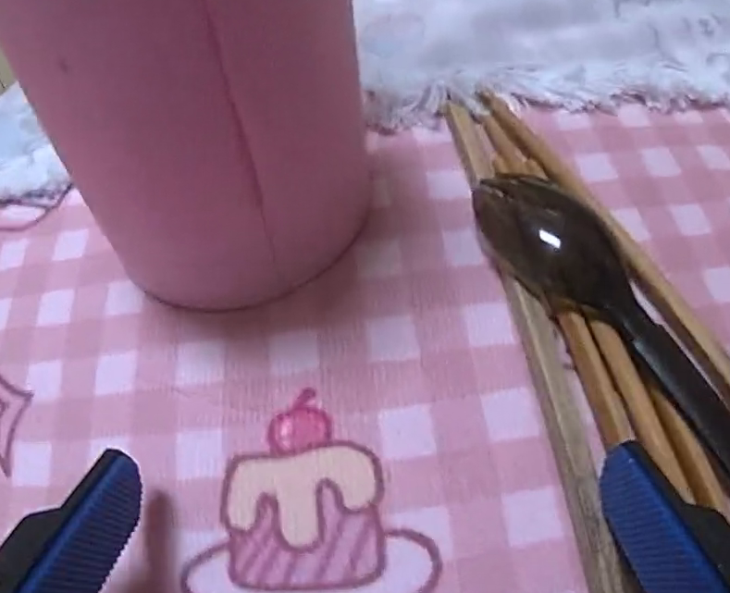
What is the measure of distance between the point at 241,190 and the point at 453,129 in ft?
0.288

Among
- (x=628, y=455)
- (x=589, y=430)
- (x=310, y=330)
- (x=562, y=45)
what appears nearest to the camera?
(x=628, y=455)

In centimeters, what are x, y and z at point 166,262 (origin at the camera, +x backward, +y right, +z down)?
(-13.3, -4.8, -0.8)

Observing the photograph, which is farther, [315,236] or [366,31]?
[366,31]

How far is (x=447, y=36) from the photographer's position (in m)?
0.206

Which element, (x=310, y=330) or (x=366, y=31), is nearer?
(x=310, y=330)

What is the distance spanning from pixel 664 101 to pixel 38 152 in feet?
0.783

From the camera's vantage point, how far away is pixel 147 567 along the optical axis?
0.111 meters

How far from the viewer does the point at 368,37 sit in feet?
0.692

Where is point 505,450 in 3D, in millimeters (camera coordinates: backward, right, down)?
(-122, 31, 34)

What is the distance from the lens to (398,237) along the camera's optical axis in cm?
15.7

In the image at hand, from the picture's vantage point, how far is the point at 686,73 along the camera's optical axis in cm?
18.6

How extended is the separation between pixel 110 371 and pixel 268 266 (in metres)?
0.052

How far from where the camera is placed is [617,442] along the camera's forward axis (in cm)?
11.6

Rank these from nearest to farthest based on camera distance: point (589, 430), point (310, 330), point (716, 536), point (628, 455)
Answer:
point (716, 536) → point (628, 455) → point (589, 430) → point (310, 330)

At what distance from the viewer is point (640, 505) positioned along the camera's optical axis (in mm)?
92

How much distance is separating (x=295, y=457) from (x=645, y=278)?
0.329 feet

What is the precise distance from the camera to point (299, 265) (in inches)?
5.67

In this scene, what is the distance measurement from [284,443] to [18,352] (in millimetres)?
87

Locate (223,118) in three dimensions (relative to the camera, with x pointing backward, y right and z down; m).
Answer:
(-0.100, -0.026, -0.033)

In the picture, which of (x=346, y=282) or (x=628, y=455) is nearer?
(x=628, y=455)

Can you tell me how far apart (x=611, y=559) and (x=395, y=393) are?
63 mm

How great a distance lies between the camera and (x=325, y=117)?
11.9 centimetres
